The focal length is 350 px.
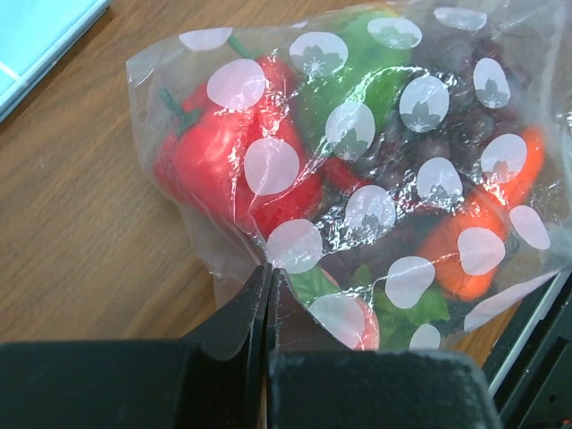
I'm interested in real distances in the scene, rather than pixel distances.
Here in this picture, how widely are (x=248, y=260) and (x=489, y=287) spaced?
11.7 cm

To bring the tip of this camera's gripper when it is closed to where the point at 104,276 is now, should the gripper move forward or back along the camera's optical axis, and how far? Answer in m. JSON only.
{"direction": "forward", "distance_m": 0.063}

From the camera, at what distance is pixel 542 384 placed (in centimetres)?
28.5

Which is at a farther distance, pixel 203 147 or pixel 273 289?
pixel 203 147

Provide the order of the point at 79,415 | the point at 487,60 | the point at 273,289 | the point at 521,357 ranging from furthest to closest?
the point at 521,357, the point at 487,60, the point at 273,289, the point at 79,415

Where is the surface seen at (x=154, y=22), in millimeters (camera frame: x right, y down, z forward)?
(-87, -123, 218)

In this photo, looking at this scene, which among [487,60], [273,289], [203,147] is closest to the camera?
[273,289]

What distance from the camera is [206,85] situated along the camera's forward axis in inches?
5.76

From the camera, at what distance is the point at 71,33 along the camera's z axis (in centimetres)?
19.5

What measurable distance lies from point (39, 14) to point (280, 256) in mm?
192

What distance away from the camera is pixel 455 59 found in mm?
156

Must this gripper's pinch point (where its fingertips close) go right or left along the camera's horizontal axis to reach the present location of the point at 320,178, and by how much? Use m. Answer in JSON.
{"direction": "right", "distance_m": 0.020}

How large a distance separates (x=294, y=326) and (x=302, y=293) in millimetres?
60

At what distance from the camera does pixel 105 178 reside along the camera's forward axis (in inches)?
8.32

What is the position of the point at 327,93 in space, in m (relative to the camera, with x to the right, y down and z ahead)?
(0.015, -0.053, 0.148)

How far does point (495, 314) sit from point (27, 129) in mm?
277

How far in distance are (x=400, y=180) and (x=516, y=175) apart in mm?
62

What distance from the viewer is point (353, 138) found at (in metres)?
0.15

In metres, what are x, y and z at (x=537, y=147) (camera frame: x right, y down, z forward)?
(0.124, -0.035, 0.173)

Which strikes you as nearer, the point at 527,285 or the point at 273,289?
the point at 273,289

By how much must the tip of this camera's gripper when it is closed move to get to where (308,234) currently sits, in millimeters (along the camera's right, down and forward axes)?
(15, -17, 1)

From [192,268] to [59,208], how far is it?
0.09 meters

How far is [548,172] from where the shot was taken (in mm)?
177

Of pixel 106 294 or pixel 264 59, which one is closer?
pixel 264 59

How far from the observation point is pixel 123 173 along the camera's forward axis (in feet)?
0.70

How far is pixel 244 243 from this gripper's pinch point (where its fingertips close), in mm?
18

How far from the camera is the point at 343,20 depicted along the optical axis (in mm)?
155
